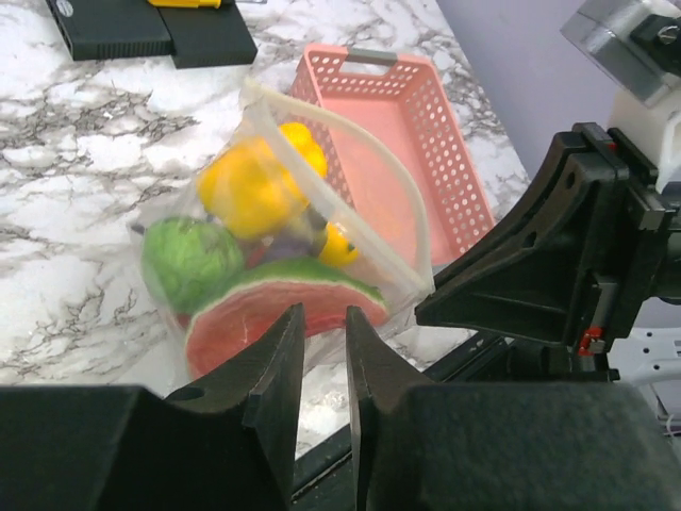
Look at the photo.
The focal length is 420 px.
Q1. In image coordinates, must the watermelon slice seen at [259, 295] move up or down to reach the yellow pepper seen at [247, 188]? Answer in JSON.
A1. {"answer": "up"}

Q2. Looking at this image, is the gripper to the left of the yellow pepper seen at [247, 188]? Answer in JSON.
A2. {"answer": false}

Q3. is the watermelon slice seen at [259, 295] sitting to the left of the fingers? Answer in JSON.
A3. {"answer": true}

Q4. From the wrist camera's view, toward which side should the green knobbly fruit seen at [189, 254] be moved to get in line with the gripper? Answer in JSON.
A4. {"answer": "right"}

